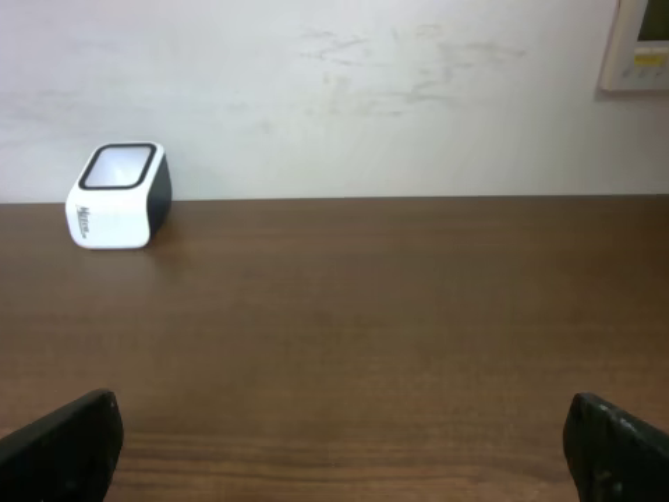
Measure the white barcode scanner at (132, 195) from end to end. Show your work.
Physical span ≈ 11.5 cm
Endpoints: (68, 195), (170, 195)
Apparent span = 170 - 68 = 102 px
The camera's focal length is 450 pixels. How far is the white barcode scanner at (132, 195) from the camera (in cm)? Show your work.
Distance from the camera = focal length * physical span / apparent span = 450 * 11.5 / 102 = 50.7 cm
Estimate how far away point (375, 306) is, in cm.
41.4
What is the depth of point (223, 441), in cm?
28.7
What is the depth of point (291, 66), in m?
0.551
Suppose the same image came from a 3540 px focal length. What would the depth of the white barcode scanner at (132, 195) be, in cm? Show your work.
Distance from the camera = focal length * physical span / apparent span = 3540 * 11.5 / 102 = 399.1 cm
